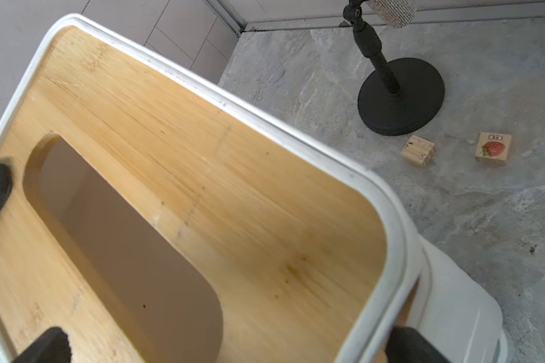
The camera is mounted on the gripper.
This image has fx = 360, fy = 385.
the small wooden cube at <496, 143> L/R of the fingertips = right
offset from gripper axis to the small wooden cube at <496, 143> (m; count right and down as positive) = [0.305, 0.102]
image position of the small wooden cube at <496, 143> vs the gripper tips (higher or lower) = higher
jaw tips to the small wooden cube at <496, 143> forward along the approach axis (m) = 0.307
